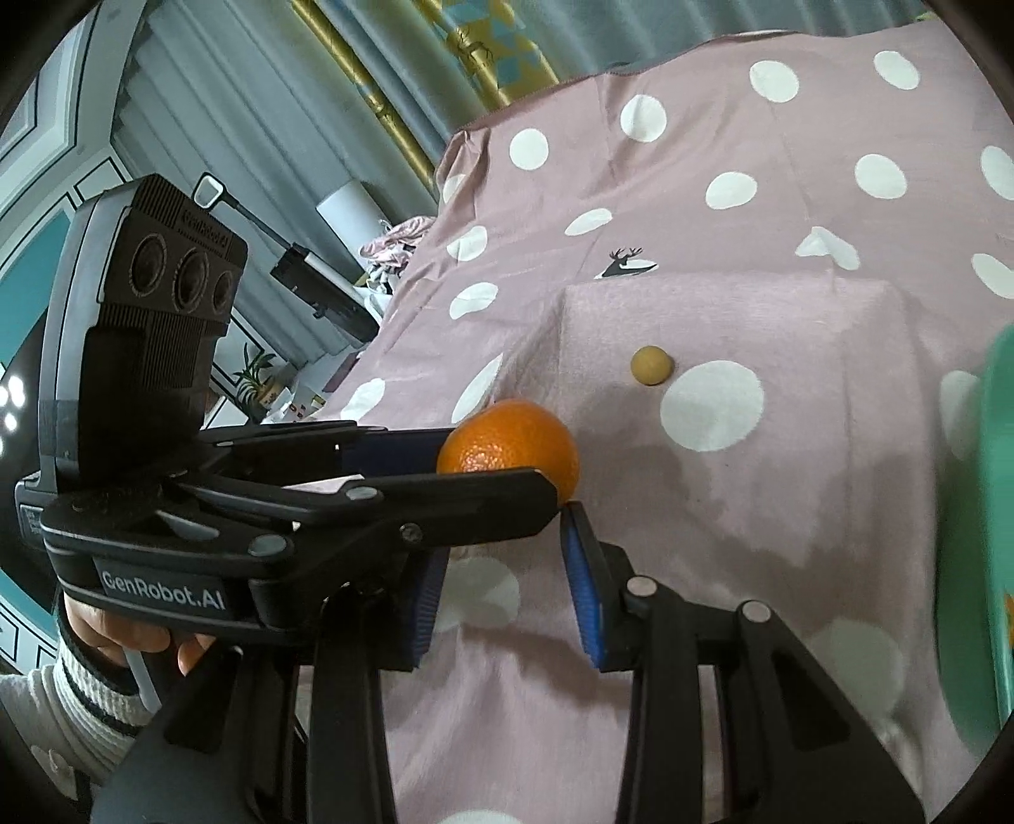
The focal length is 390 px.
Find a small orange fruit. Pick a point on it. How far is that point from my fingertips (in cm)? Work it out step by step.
Where the fingertips would meet: pixel (513, 521), depth ≈ 12.9 cm
Small orange fruit: pixel (515, 433), depth ≈ 11.3 cm
Ahead = object depth − fingertip depth = 11.3 − 12.9 = -1.6 cm
Right of the fingertips ≈ 0.0 cm
Down from the fingertips ≈ -3.1 cm
Distance = √(ahead² + right² + down²) = √((-1.6)² + 0.0² + (-3.1)²) = 3.5 cm
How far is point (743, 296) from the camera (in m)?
0.229
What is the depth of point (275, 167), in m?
1.108
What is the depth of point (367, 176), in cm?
106.3
